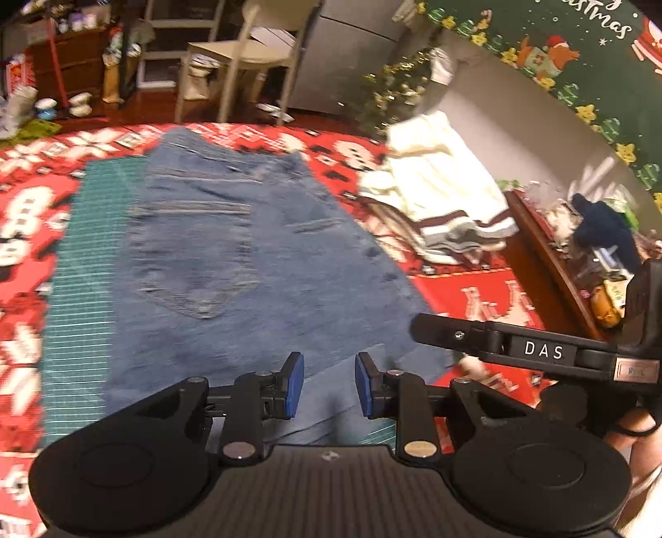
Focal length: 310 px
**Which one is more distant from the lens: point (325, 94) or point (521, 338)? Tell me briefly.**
Point (325, 94), by depth.

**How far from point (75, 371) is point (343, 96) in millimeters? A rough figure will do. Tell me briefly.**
Around 1887 mm.

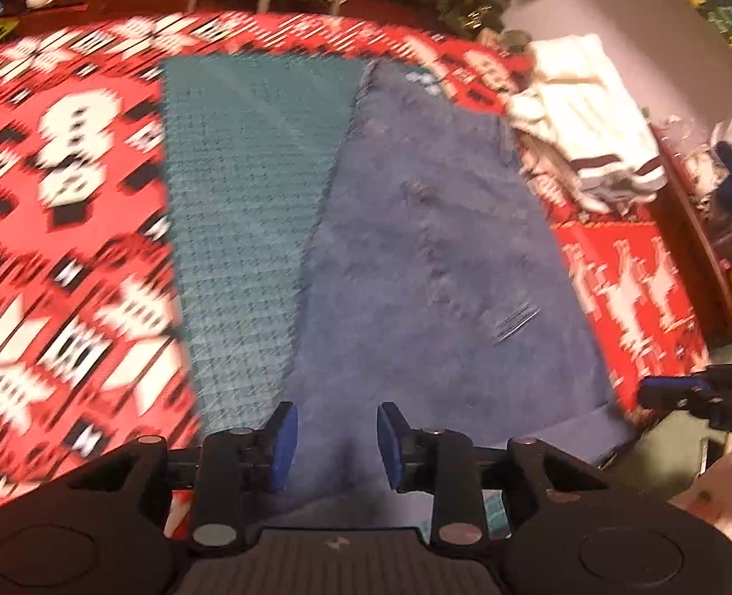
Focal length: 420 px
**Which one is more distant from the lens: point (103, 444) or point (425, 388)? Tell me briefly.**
Point (425, 388), by depth.

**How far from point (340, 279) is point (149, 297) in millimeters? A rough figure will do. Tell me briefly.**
Around 121 mm.

